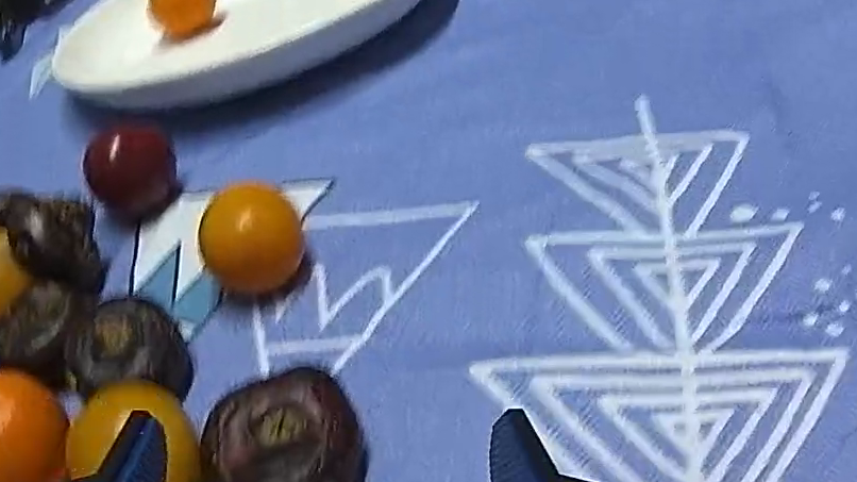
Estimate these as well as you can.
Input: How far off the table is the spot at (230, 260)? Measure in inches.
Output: 0.8 inches.
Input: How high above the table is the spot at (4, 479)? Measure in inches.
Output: 0.9 inches.
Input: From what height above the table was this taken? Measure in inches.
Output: 5.8 inches.
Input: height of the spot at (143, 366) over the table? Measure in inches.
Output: 0.7 inches.
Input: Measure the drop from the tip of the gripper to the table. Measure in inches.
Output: 1.4 inches.
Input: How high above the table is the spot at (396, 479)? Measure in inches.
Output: 0.0 inches.
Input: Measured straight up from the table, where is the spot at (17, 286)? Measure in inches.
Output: 0.8 inches.
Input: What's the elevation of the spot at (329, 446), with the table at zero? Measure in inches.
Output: 0.6 inches.
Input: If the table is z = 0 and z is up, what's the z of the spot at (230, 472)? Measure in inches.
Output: 0.7 inches.
